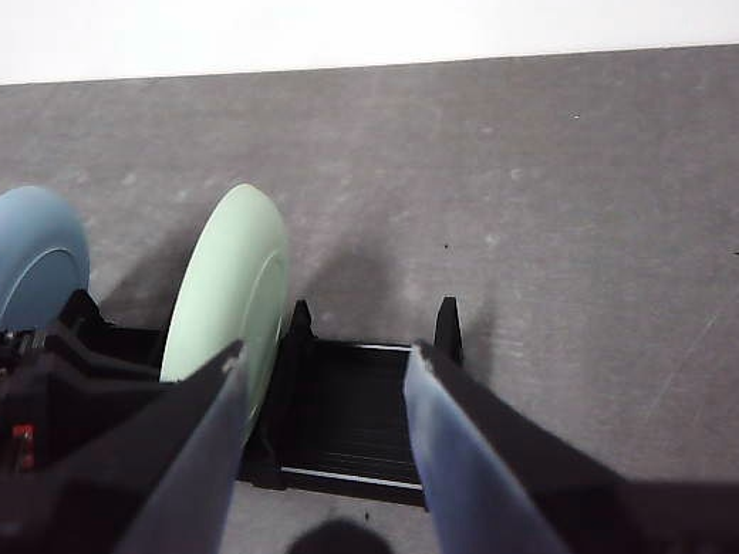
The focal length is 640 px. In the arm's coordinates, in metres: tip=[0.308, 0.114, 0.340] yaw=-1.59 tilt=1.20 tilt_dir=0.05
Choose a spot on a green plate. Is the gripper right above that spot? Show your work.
Green plate: at (230, 299)
Where the gripper would land: below the image
Error right in the image ≈ -0.080 m
Error up in the image ≈ 0.151 m
Image right, in the arm's axes = (cos(yaw), sin(yaw)) = (cos(-1.59), sin(-1.59)) = (-0.019, -1.000)
Image up, in the arm's axes = (-sin(yaw), cos(yaw)) = (1.000, -0.019)
Move = error right × image right + error up × image up = -0.080 × (-0.019, -1.000) + 0.151 × (1.000, -0.019) = (0.153, 0.077) m
New position = tip + move = (0.308, 0.114) + (0.153, 0.077) = (0.461, 0.191) m
Distance to move = √(0.153² + 0.077²) = 0.171 m
Lined up (within 0.02 m)? 0.171 ≥ 0.02, so no
